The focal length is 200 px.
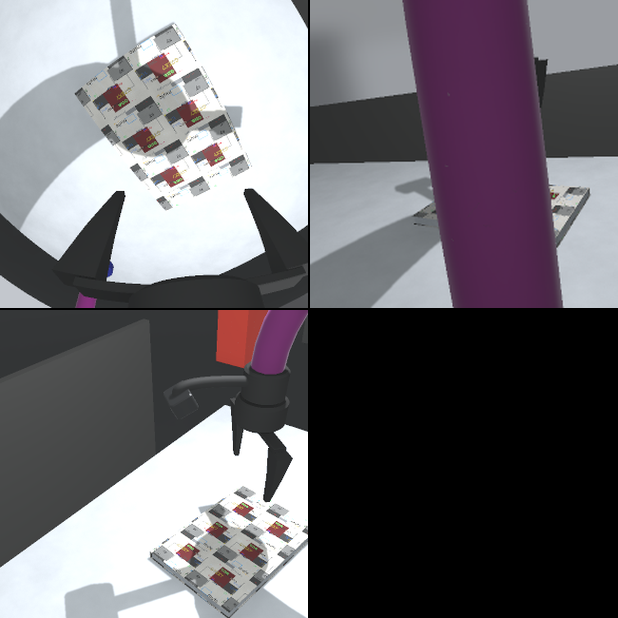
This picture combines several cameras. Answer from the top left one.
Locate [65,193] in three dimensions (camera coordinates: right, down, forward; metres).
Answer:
(-0.164, 0.071, 0.336)

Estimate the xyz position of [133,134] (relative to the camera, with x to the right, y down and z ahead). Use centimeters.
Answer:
(-2.8, -2.6, 26.3)

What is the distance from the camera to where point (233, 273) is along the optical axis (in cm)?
180.3

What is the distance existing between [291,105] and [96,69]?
0.287 meters

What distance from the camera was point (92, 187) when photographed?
1.064ft

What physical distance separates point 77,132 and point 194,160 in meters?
0.179

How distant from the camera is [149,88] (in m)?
0.235

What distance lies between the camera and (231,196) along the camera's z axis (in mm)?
315

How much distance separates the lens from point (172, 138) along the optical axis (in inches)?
10.32

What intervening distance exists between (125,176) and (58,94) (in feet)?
0.538

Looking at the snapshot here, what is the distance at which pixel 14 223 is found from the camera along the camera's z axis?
1.303ft

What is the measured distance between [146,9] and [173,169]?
0.733 ft

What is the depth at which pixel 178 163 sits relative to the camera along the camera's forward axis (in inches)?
10.91

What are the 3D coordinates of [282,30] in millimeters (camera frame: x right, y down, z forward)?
(173, -175, 195)

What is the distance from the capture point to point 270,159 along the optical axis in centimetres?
28.0

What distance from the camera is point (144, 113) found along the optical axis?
0.819 feet
